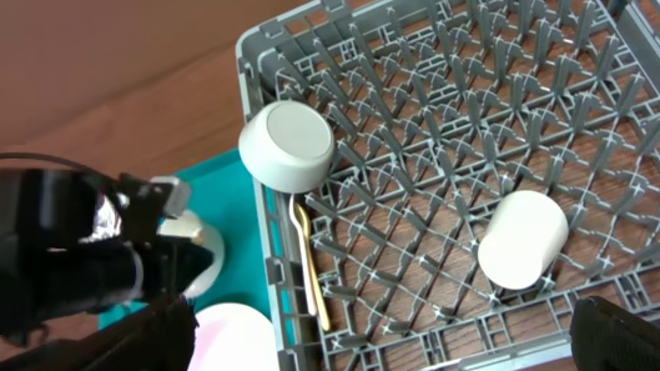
1. How wide is the white cup @ (523, 242), so I know how far to open the claw?
6.3 cm
2. The white cup @ (523, 242) or the white plate, farther from camera?
the white plate
